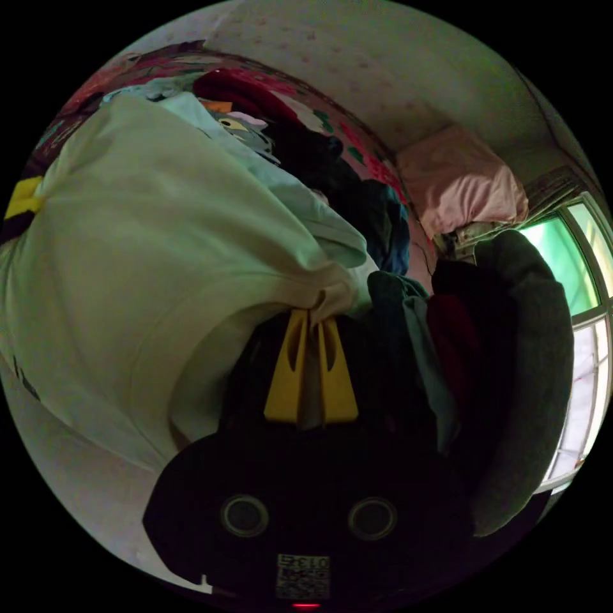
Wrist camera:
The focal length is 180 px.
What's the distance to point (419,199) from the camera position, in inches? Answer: 31.9
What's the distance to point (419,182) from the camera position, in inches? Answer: 30.7
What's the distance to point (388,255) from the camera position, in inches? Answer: 12.9
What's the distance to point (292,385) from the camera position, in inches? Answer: 2.7
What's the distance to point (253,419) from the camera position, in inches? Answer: 2.3
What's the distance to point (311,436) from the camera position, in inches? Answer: 1.9
